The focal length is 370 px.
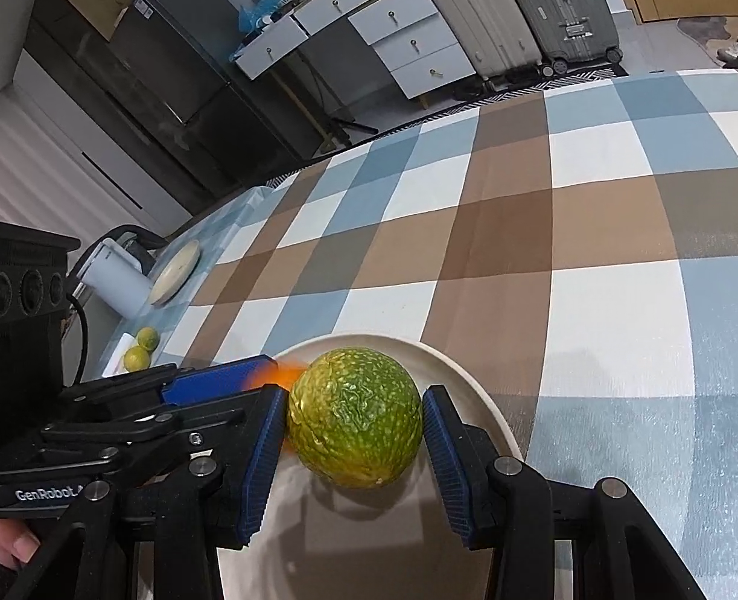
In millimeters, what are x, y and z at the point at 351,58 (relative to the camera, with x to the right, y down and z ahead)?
(-86, -1401, 1816)

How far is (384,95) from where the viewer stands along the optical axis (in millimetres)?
1956

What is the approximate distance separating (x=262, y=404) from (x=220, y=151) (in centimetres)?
238.8

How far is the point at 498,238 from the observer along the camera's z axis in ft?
0.66

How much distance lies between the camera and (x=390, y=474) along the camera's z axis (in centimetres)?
10.3

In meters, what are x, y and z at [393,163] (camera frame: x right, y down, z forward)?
(0.024, -0.129, 0.334)

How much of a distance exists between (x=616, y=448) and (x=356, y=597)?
11.6 cm

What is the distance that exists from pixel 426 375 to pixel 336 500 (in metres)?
0.07

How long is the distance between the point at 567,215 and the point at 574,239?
0.02 metres

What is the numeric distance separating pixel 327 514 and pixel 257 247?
0.31 meters

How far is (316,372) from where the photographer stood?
116mm

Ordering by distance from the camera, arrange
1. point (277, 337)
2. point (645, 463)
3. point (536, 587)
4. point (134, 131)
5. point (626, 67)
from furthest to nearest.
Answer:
point (134, 131)
point (626, 67)
point (277, 337)
point (645, 463)
point (536, 587)

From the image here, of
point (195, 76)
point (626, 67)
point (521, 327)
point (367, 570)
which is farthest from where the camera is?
point (195, 76)

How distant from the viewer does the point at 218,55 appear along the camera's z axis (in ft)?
5.05

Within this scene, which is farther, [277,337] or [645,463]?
[277,337]

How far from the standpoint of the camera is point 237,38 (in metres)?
1.63

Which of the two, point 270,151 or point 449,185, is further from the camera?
point 270,151

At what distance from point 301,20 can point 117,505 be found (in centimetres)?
179.8

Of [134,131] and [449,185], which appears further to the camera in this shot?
[134,131]

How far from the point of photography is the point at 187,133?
6.851 feet

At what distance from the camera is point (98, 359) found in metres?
1.01

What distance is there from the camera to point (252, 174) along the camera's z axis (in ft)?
7.20

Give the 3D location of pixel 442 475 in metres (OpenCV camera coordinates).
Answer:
(0.019, 0.045, 0.086)
